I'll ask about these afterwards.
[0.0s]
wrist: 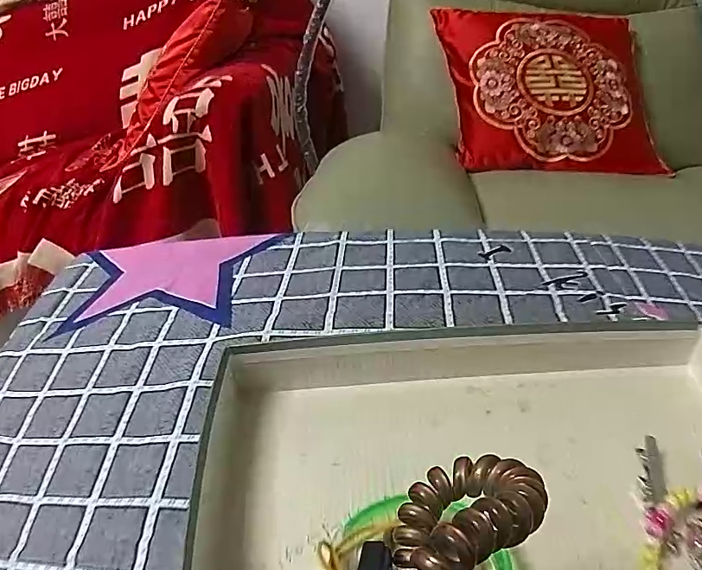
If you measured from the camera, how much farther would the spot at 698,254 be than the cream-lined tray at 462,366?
13.8 centimetres.
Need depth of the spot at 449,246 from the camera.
43.8 centimetres.
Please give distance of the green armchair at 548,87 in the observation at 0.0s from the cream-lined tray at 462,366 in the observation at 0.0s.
79.7 centimetres.
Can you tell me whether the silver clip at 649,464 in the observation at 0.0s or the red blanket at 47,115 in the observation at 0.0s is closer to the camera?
The silver clip.
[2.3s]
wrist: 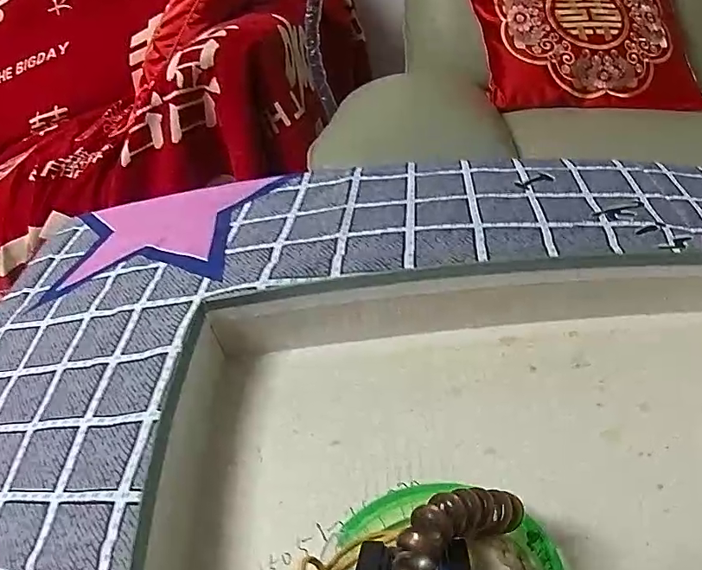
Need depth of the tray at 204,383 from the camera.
21.5 centimetres.
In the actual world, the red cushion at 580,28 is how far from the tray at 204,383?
86.9 centimetres.
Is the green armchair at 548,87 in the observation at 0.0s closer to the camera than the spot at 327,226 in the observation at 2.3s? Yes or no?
No.
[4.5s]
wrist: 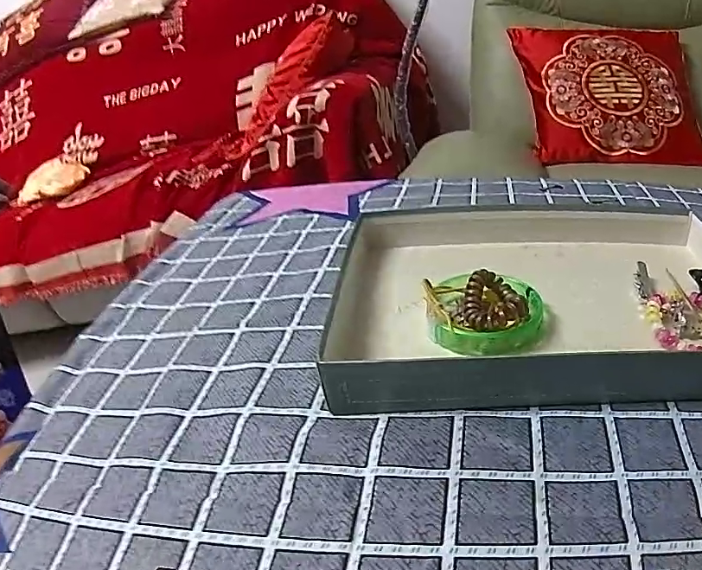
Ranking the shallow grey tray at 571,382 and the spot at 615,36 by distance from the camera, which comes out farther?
The spot at 615,36.
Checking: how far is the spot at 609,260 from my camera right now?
39.4 centimetres.
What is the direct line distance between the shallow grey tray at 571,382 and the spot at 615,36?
112.6 centimetres.
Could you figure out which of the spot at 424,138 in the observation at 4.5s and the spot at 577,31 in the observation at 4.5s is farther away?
The spot at 424,138 in the observation at 4.5s.
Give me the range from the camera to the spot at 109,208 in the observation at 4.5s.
120.8 centimetres.
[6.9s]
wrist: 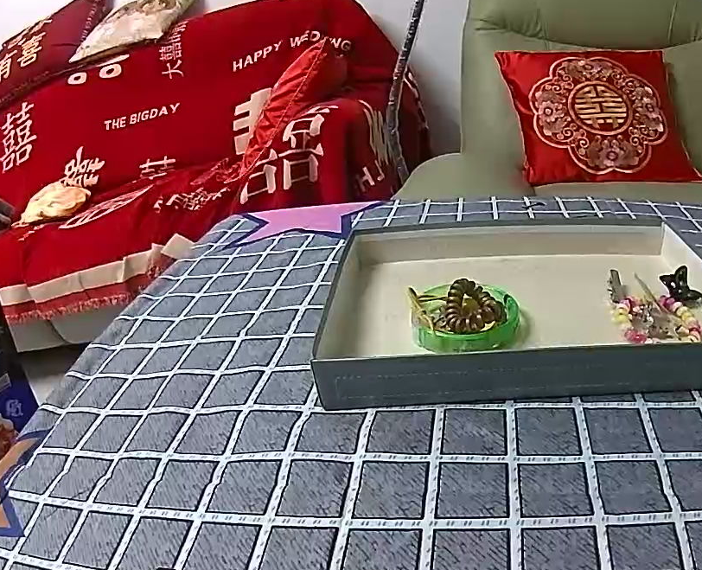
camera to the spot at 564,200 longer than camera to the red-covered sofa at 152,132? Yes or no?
No.
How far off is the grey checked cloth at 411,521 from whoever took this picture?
22.4 centimetres.
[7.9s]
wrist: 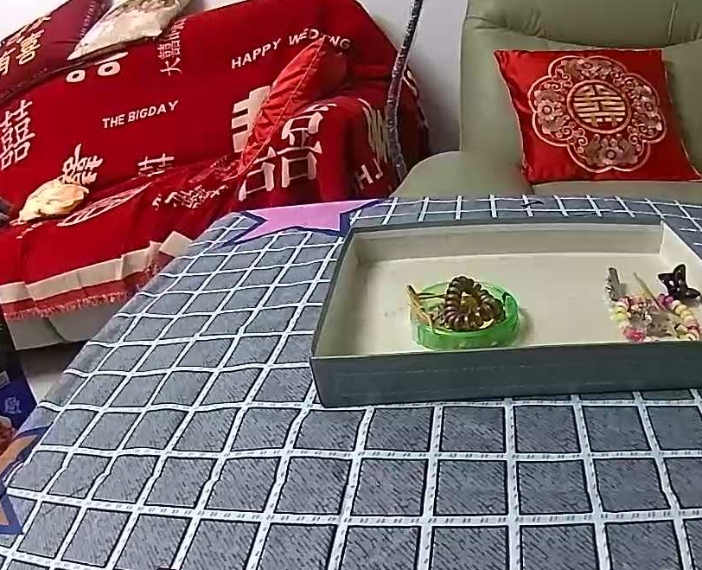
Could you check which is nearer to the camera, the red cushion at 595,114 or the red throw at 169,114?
The red cushion.
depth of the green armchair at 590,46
119.8 centimetres.
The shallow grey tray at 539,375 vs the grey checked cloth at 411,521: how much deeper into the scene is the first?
5.8 centimetres.
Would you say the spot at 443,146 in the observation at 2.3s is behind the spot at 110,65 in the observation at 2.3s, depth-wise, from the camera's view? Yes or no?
No.
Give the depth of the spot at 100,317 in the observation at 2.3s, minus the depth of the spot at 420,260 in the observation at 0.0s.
-11.4 centimetres.
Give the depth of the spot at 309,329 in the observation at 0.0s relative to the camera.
34.6 centimetres.
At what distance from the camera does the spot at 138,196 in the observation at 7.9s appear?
128.4 centimetres.
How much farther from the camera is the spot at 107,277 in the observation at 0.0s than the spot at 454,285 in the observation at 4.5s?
10.1 centimetres.
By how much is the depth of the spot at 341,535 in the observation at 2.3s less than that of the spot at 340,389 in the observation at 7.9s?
15.5 centimetres.
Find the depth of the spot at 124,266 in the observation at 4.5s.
120.5 centimetres.
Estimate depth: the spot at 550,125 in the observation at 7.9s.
108.5 centimetres.
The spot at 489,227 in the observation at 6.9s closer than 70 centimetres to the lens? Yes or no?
Yes.
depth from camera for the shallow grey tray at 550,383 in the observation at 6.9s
28.2 centimetres.
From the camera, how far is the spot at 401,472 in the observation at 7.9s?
25.2 centimetres.
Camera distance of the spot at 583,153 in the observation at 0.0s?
89.1 centimetres.
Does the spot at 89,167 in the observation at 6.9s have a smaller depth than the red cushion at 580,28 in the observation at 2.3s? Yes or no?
No.
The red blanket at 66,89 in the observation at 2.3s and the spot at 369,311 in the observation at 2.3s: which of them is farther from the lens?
The red blanket at 66,89 in the observation at 2.3s.
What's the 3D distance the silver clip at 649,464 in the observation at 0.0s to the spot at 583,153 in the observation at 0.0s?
78.7 centimetres.
